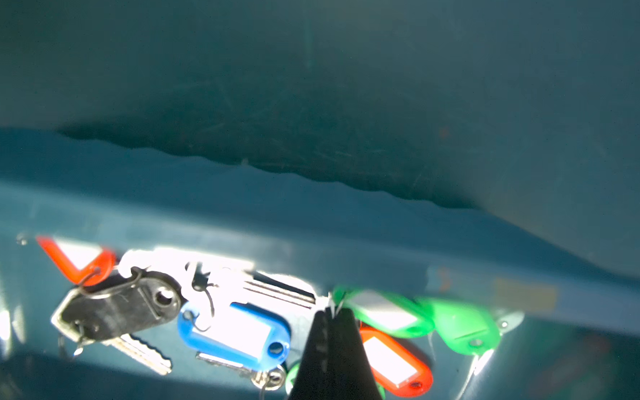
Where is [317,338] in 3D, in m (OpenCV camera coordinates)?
(-0.001, 0.040, 0.077)

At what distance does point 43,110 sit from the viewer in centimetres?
8.4

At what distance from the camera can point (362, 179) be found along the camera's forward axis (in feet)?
0.302

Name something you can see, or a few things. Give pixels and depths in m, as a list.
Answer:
- green-tagged key (385, 312): 0.089 m

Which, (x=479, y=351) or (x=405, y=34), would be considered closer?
(x=405, y=34)

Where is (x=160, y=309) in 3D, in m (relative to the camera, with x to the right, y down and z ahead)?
(-0.064, 0.041, 0.099)

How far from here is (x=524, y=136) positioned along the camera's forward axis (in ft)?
0.293

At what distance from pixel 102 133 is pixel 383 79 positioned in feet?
0.333

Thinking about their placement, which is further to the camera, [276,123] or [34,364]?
[34,364]

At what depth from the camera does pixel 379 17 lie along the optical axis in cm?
7.8

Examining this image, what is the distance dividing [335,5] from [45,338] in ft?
0.568

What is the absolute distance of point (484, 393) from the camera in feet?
0.385

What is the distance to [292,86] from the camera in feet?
0.272

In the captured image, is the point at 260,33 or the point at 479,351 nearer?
the point at 260,33

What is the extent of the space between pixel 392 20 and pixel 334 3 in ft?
0.064

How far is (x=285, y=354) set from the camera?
10.6 centimetres

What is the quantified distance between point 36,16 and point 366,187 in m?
0.120

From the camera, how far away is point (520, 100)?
0.086m
